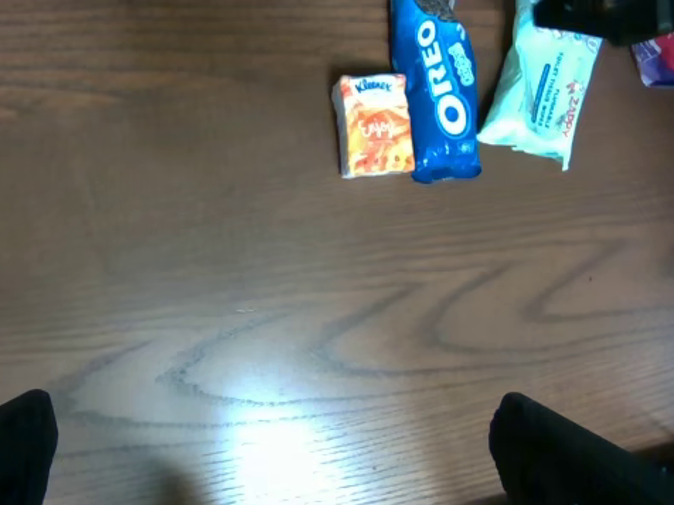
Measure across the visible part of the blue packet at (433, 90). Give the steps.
Real span ≈ 5.0 cm
Opposite edges: (407, 92), (475, 88)
Apparent span = √((475 - 407)² + (92 - 88)²) = 68 px
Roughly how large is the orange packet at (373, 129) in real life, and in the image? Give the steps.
Real span ≈ 7.3 cm
Opposite edges: (368, 76), (379, 175)
Apparent span = √((379 - 368)² + (175 - 76)²) = 100 px
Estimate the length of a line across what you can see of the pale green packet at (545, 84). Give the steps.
Real span ≈ 7.0 cm
Opposite edges: (502, 72), (582, 95)
Apparent span = √((582 - 502)² + (95 - 72)²) = 83 px
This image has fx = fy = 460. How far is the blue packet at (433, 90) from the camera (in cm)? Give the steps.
Depth = focal length · real span / apparent span = 460 · 5.0 / 68 = 33.8 cm
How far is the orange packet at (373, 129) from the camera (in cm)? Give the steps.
Depth = focal length · real span / apparent span = 460 · 7.3 / 100 = 33.6 cm
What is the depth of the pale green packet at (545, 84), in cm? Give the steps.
Depth = focal length · real span / apparent span = 460 · 7.0 / 83 = 38.8 cm
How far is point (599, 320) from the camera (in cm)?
41.2
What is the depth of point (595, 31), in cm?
25.7
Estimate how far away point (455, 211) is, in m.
0.386
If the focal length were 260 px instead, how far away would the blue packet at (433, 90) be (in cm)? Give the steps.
Depth = focal length · real span / apparent span = 260 · 5.0 / 68 = 19.1 cm
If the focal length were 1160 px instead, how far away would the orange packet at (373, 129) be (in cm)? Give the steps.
Depth = focal length · real span / apparent span = 1160 · 7.3 / 100 = 84.7 cm
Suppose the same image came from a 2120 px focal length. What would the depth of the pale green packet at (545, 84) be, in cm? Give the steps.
Depth = focal length · real span / apparent span = 2120 · 7.0 / 83 = 178.8 cm
